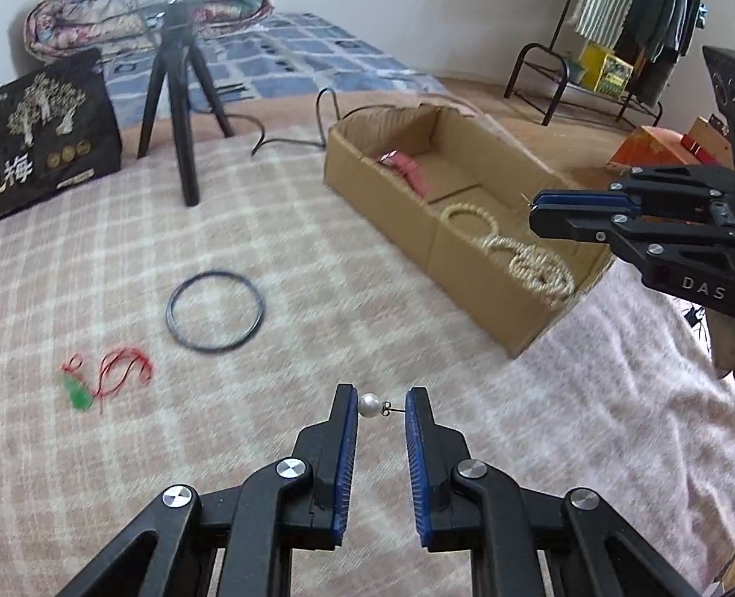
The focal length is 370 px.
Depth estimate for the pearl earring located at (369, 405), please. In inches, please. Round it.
Roughly 5 in.

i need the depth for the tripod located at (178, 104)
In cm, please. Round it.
The tripod located at (178, 104) sits about 28 cm away.

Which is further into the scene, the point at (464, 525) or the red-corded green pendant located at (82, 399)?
The red-corded green pendant located at (82, 399), by depth.

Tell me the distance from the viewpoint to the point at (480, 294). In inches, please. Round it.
Somewhere near 10 in.

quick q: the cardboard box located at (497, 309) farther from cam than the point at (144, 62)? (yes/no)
no

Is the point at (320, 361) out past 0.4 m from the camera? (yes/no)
no

